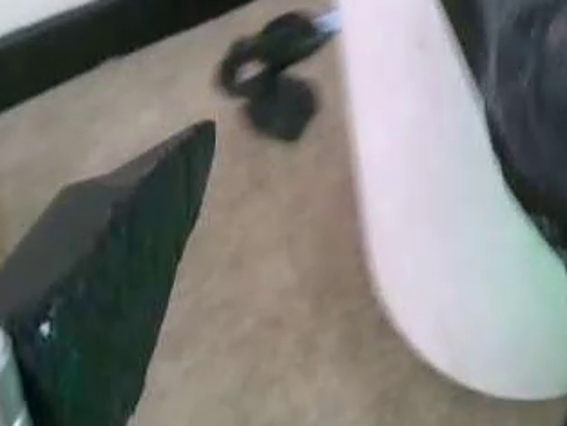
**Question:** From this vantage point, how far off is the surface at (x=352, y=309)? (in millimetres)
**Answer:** I'd estimate 423 millimetres.

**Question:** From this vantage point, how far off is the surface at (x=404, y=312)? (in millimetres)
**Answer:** I'd estimate 377 millimetres.

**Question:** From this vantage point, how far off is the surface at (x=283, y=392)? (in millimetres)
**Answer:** I'd estimate 400 millimetres.

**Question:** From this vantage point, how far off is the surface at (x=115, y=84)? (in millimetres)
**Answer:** I'd estimate 579 millimetres.

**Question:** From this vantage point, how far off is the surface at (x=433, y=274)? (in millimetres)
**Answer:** I'd estimate 331 millimetres.

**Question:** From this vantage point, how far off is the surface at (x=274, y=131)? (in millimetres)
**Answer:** I'd estimate 523 millimetres.

